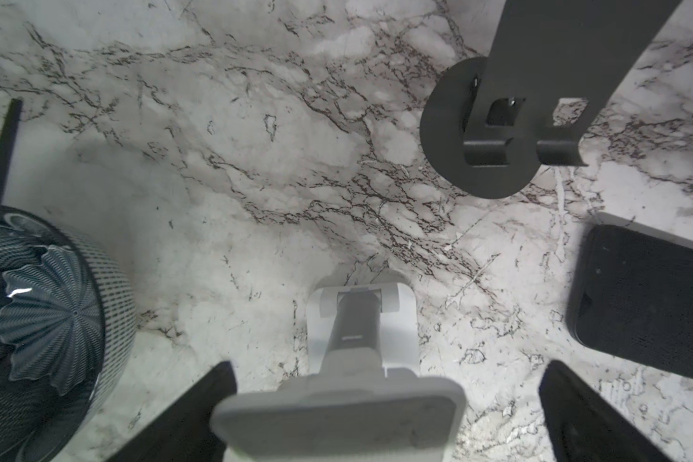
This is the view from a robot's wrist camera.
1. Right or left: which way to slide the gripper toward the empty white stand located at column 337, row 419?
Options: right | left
left
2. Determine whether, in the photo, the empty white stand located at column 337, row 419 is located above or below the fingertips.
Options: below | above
below
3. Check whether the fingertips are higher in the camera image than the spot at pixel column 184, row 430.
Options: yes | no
yes
